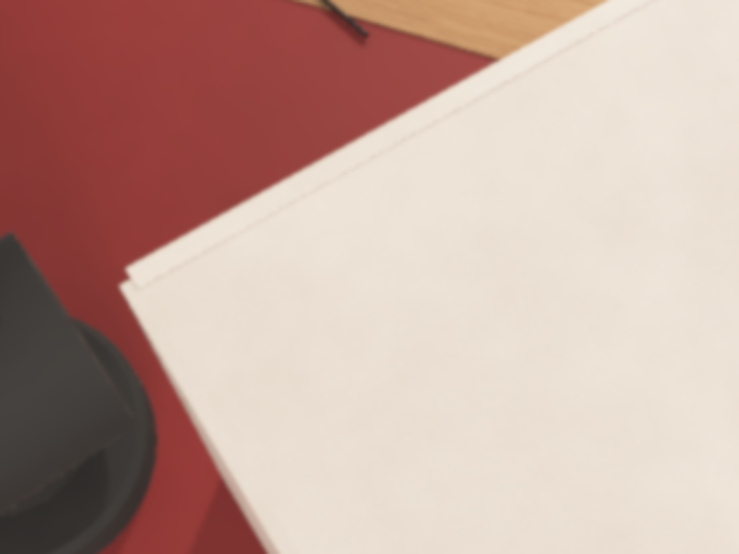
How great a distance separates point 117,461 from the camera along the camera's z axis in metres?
0.440

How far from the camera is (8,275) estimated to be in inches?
14.32

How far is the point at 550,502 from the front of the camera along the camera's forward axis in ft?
0.770

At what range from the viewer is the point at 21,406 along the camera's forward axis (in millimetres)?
354

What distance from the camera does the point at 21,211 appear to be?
52.4cm

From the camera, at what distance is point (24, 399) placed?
354mm

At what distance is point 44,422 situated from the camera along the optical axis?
36.1 centimetres

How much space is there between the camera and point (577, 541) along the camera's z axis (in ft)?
0.760

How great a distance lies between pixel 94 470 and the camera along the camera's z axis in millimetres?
439
